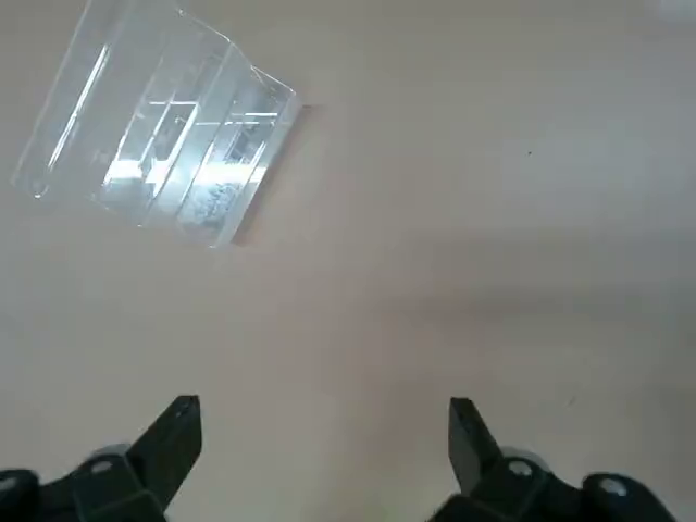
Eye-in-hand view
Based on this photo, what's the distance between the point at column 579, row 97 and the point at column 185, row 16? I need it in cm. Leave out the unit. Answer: 54.8
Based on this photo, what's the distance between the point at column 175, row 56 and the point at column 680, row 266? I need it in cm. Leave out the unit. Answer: 78.0
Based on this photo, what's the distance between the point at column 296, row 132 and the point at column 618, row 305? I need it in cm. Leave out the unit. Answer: 55.7
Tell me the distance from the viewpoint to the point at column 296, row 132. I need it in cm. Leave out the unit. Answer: 61.5
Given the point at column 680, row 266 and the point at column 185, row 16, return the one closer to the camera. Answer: point at column 185, row 16
